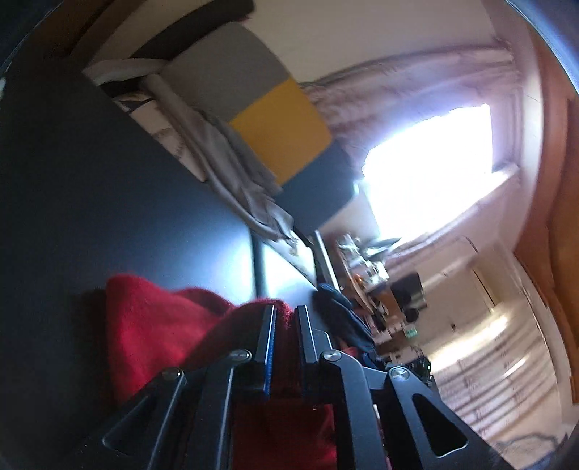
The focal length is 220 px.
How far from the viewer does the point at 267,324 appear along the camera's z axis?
9.9 centimetres

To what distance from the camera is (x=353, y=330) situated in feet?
2.065

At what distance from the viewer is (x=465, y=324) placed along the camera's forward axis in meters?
2.298

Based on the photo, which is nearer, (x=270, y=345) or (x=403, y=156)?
(x=270, y=345)

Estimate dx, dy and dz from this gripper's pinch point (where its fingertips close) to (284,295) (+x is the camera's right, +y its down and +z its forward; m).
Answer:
(0.001, 0.061, 0.341)

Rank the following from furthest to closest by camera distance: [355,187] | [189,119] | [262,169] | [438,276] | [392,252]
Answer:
[438,276] → [392,252] → [355,187] → [262,169] → [189,119]

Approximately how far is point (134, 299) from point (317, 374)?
5.99 inches

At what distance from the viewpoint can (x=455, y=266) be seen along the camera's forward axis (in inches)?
98.28

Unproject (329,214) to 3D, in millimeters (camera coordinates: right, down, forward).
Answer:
(249, -204, 1213)

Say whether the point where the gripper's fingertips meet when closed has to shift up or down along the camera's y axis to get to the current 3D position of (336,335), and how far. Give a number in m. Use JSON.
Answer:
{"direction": "down", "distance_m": 0.212}

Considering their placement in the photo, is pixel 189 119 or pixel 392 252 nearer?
pixel 189 119

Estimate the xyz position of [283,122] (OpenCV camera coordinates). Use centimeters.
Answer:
(-0.3, -54.3, 82.6)

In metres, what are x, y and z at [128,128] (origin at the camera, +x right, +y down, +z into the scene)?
(-0.248, -0.194, 0.248)

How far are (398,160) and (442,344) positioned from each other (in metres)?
2.776

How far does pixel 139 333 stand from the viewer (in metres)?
0.137

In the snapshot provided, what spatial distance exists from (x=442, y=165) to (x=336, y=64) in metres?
1.051

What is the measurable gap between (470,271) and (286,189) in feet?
10.307

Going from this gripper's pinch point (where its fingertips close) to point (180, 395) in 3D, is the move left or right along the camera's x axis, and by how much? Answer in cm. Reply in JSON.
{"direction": "left", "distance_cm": 3.6}

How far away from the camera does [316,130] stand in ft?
2.965

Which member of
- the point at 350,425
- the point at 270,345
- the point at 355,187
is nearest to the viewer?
the point at 350,425

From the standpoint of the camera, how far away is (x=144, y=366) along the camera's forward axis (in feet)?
0.405

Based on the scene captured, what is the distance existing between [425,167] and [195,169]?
4.843 feet

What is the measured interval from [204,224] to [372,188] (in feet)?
4.323

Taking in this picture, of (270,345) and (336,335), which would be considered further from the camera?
(336,335)

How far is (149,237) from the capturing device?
220 millimetres

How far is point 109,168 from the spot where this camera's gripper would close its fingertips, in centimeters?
25.9

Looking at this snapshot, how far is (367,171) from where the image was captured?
126.4 cm
